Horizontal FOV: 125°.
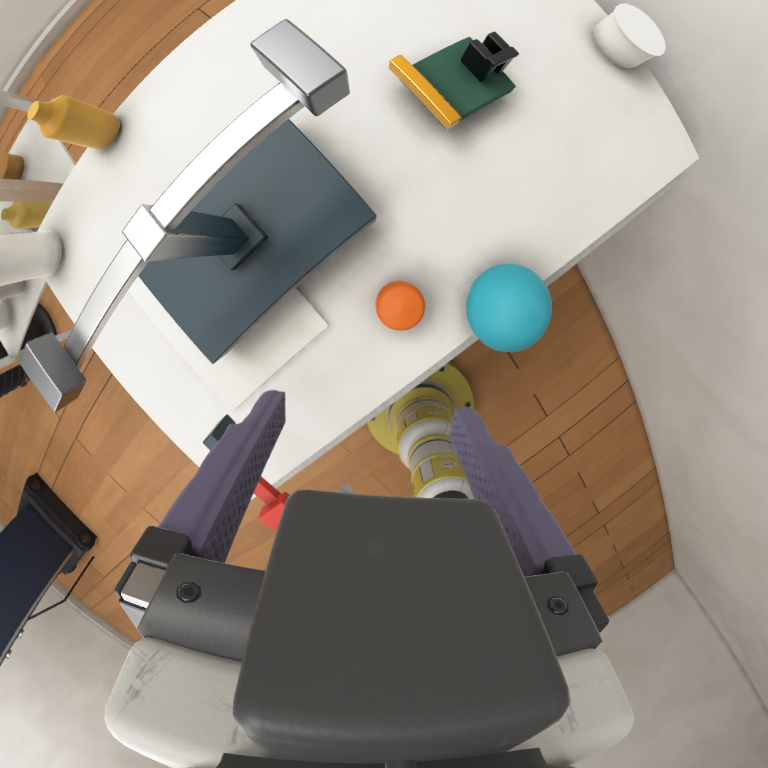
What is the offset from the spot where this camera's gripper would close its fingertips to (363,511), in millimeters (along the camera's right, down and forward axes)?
(4, 2, -123)

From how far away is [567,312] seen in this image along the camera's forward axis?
1255 mm

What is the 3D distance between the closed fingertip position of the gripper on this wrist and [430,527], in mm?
125

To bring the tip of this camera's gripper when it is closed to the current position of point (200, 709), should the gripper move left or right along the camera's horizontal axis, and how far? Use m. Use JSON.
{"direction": "left", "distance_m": 0.018}

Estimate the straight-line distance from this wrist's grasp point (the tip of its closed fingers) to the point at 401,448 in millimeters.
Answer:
920

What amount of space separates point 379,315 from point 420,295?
0.048 metres

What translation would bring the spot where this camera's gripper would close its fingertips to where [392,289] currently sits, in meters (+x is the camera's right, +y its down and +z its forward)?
(0.016, -0.112, 0.187)

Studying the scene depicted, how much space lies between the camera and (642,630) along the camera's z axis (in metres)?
1.869

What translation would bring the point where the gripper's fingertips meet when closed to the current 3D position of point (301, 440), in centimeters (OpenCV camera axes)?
(-10.6, 6.2, 30.1)

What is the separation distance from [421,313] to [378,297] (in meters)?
0.049

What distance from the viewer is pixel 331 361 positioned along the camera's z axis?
43.0 centimetres

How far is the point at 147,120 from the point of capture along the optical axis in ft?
0.975

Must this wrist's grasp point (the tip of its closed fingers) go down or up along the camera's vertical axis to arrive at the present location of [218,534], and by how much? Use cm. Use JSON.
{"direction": "down", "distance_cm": 2.5}

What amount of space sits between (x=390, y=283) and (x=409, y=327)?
5.2 cm

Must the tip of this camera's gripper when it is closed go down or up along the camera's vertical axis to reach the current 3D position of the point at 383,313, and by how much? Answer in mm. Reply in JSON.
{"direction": "up", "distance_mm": 88}

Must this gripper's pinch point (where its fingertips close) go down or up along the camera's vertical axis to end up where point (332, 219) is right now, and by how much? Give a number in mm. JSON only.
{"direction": "up", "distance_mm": 175}

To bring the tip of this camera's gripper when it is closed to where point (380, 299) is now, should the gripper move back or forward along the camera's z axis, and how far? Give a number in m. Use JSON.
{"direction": "forward", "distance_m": 0.192}

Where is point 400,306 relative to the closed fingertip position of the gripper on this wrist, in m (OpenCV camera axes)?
(0.024, -0.094, 0.188)

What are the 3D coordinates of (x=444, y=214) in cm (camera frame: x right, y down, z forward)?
(7.0, -19.5, 37.0)

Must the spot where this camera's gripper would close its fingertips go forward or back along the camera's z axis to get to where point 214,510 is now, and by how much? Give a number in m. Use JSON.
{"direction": "back", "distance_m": 0.086}
